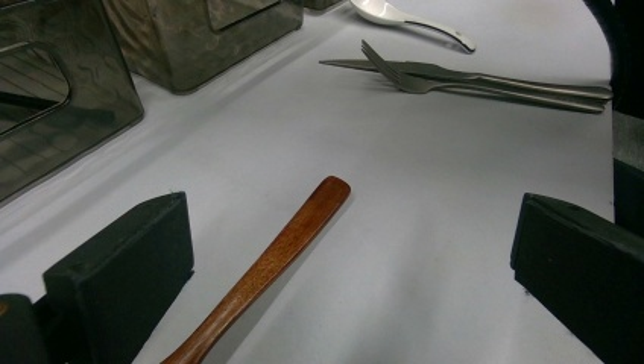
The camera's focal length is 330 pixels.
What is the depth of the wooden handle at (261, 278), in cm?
14.0
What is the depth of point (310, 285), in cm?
14.3
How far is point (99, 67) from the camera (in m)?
0.168
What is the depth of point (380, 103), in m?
0.234
